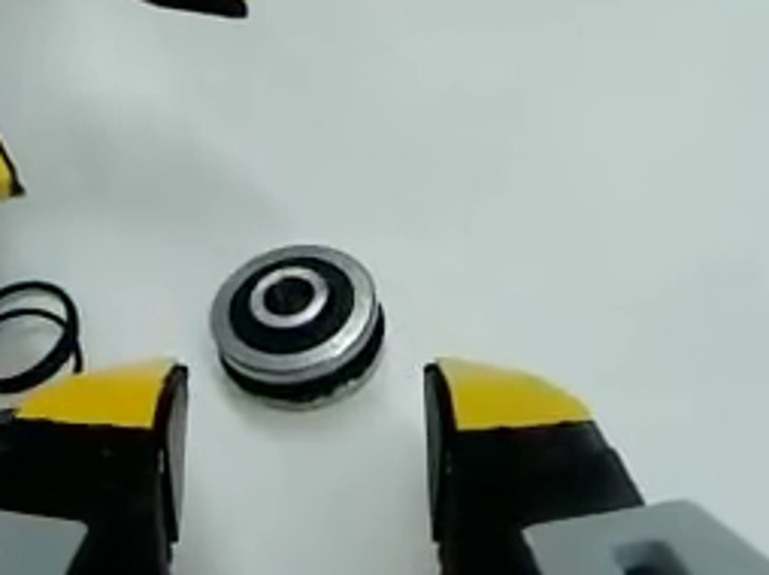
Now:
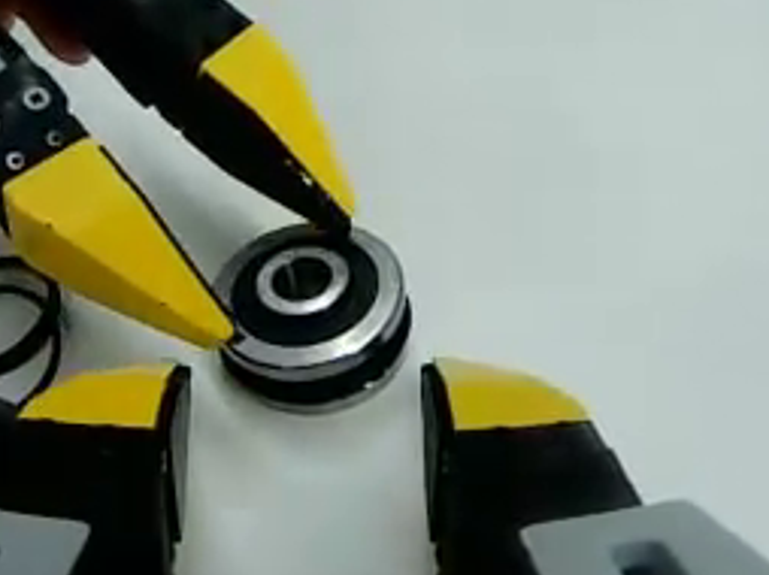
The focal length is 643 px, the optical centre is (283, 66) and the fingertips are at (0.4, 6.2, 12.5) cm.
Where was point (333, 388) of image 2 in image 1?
[319, 388]
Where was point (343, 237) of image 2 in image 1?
[323, 258]
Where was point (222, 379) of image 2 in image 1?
[220, 382]
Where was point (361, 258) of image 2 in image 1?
[339, 276]
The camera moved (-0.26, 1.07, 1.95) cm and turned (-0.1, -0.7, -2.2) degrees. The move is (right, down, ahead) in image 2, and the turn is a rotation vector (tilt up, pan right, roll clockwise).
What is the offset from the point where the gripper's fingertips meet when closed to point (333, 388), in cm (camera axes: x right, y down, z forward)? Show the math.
In image 1: (319, 388)
Lens distortion: too large to triangulate
Depth: about 11.6 cm
Right of the camera: about 1.0 cm
Down from the camera: about 6.4 cm
From the fingertips = (right, down, depth) - fingertips = (1.0, 6.4, 11.6) - (0.4, 6.2, 12.5) = (0.6, 0.2, -0.9) cm
Is that point where the fingertips would close? yes
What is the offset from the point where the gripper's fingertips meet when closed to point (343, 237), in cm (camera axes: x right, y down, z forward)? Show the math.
In image 1: (323, 258)
Lens distortion: too large to triangulate
Depth: about 13.7 cm
Right of the camera = (x - centre x) * depth / focal length = (343 - 283) * 13.7 / 643 = 1.3 cm
Down from the camera = (y - centre y) * depth / focal length = (237 - 66) * 13.7 / 643 = 3.6 cm
From the fingertips = (right, down, depth) - fingertips = (1.3, 3.6, 13.7) - (0.4, 6.2, 12.5) = (0.9, -2.6, 1.2) cm
Is that point where the fingertips would close? no
